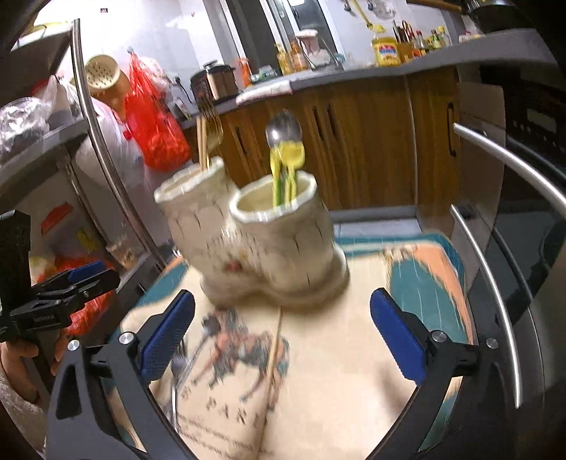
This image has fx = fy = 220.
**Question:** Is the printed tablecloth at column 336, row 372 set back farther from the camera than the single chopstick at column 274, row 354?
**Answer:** no

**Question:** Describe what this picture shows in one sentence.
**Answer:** A gripper with blue pads faces a kitchen table where a cream utensil holder stands on a printed cloth, with cutlery and a thin wooden stick lying in front of it.

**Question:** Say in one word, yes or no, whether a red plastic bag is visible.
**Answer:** Yes

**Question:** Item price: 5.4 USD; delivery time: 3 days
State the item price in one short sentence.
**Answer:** The item price is 5.4 USD.

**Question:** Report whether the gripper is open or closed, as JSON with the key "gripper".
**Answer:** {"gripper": "open"}

